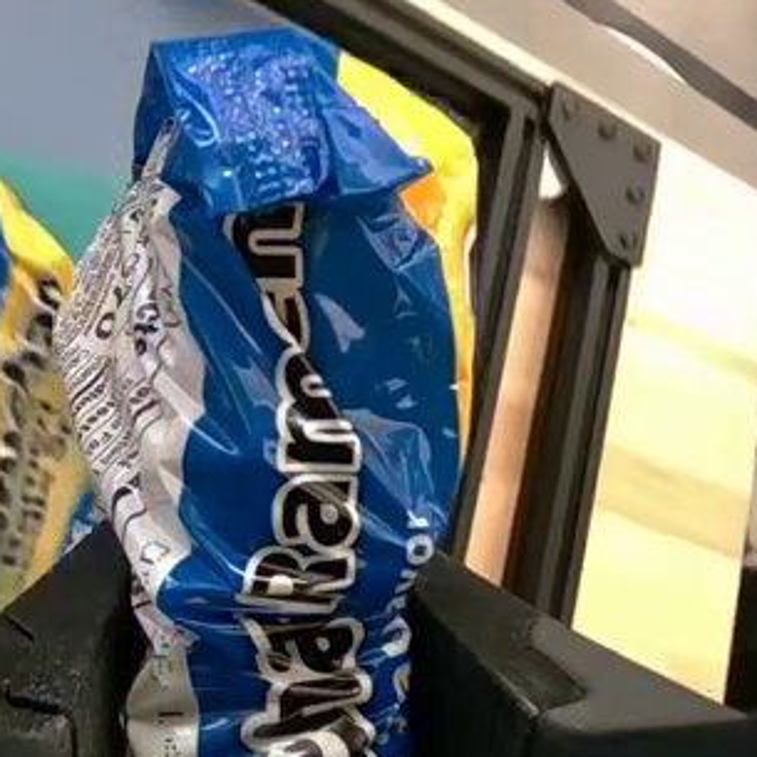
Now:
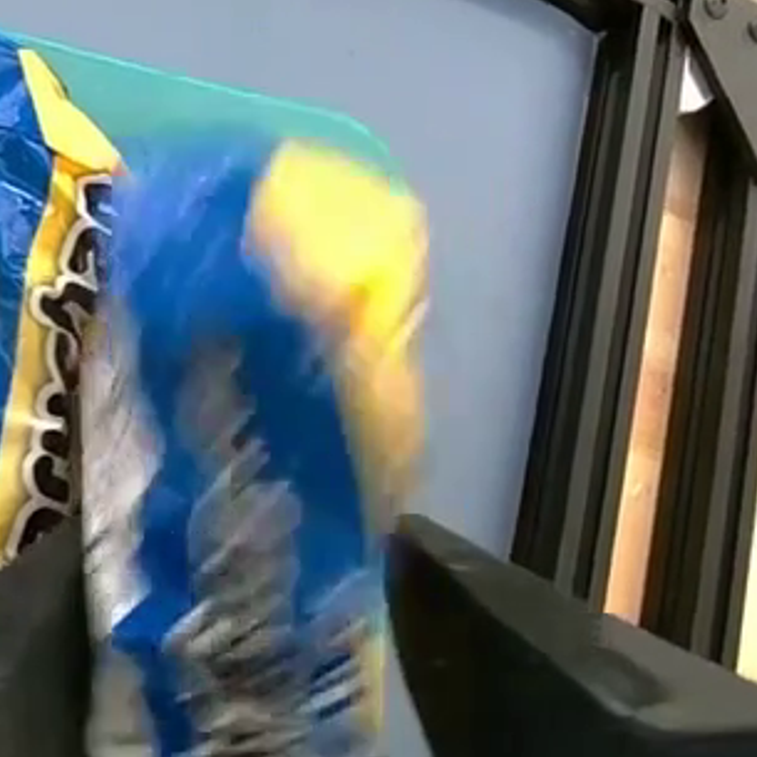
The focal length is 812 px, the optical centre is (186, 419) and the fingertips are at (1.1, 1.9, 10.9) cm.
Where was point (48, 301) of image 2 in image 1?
[8, 364]
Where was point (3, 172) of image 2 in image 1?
out of view
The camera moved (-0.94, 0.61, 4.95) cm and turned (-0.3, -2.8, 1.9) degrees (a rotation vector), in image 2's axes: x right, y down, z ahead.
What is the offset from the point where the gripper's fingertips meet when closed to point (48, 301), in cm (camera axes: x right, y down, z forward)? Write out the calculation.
In image 1: (8, 364)
Lens distortion: small
Corrected for the turn = (8, 364) rotated by (0.3, 2.8, -1.9) degrees = (47, 365)
Disparity in y = 365 - 301 = 64 px
Pixels from centre = 365 - 419 = -54 px
Depth = (focal length × move down - pixels from centre × move ahead) / disparity = (812 × 0.61 - (-54) × 4.95) / 64 = (495.32 - (-267.3)) / 64 = 762.62 / 64 = 11.9 cm
Right of the camera = (x - centre x) × depth / focal length = (48 - 186) × 11.9 / 812 = -2.0 cm
Down from the camera = (y - centre y) × depth / focal length = (301 - 419) × 11.9 / 812 = -1.7 cm
Offset = (right, down, depth) - fingertips = (-2.0, -1.7, 11.9) - (1.1, 1.9, 10.9) = (-3.1, -3.6, 1.0) cm
If I closed now, would that point be between the fingertips? no
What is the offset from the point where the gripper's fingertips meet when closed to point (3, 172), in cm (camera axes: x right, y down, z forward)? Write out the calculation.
In image 1: out of view, so can't triangulate
Depth by eye ≈ 11.5 cm
Right of the camera = (x - centre x) × depth / focal length = (3 - 186) × 11.5 / 812 = -2.6 cm
Down from the camera = (y - centre y) × depth / focal length = (172 - 419) × 11.5 / 812 = -3.5 cm
Offset = (right, down, depth) - fingertips = (-2.6, -3.5, 11.5) - (1.1, 1.9, 10.9) = (-3.7, -5.4, 0.6) cm
If I closed now, would that point be between the fingertips? no
